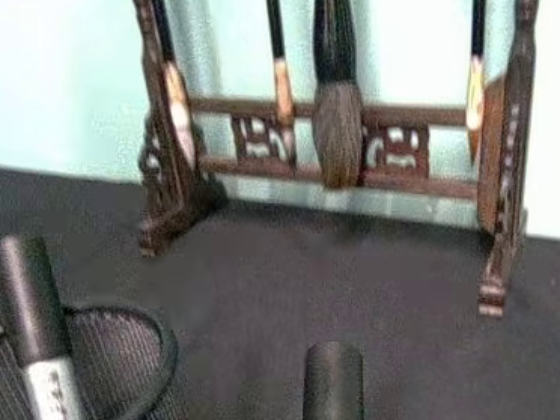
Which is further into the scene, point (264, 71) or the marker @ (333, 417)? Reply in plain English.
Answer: Of the pair point (264, 71) and the marker @ (333, 417), the one farther out is point (264, 71).
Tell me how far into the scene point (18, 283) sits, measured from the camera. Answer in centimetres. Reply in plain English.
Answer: In camera coordinates, point (18, 283) has a depth of 20.3 centimetres.
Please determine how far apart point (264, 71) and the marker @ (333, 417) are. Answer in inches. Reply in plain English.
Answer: Point (264, 71) and the marker @ (333, 417) sit about 13.9 inches from each other.
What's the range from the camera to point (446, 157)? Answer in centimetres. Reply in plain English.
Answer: From the lens, point (446, 157) is about 40.4 centimetres away.
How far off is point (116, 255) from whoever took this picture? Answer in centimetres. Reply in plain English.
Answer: The camera sees point (116, 255) at a depth of 45.8 centimetres.
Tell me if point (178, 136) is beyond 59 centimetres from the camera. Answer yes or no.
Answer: no
